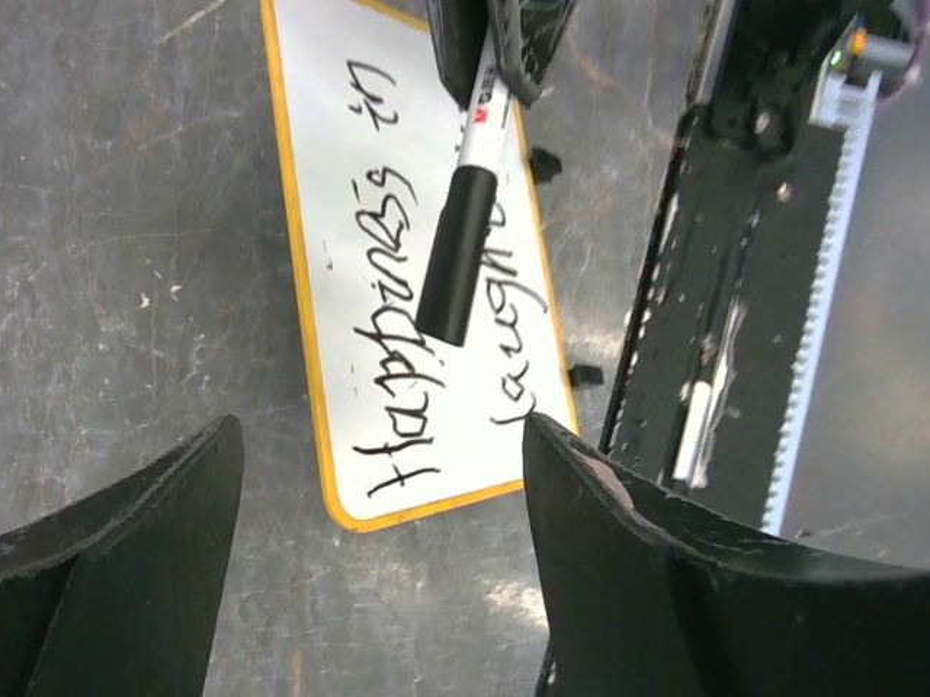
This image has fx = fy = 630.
To center on the marker at pixel (454, 269), the arm must translate right.
Horizontally, the whiteboard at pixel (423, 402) is offset from the gripper to the right.
The approach-axis offset between the TCP and the whiteboard is 4.4 inches.
The axial distance from the jaws to the marker at pixel (454, 269) is 0.9 inches.
